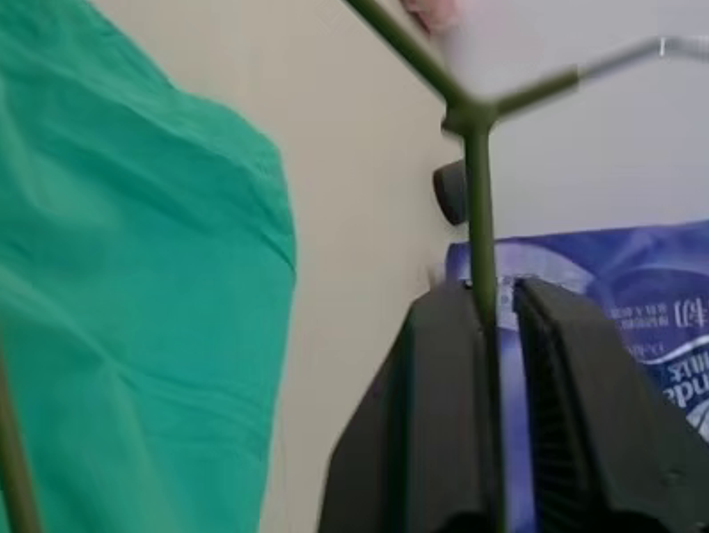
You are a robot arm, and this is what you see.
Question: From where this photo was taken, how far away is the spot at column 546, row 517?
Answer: Looks like 2.8 inches.

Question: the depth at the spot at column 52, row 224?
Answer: Depth: 10.2 inches.

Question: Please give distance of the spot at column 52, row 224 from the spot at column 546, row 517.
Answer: Roughly 9.0 inches in a straight line.

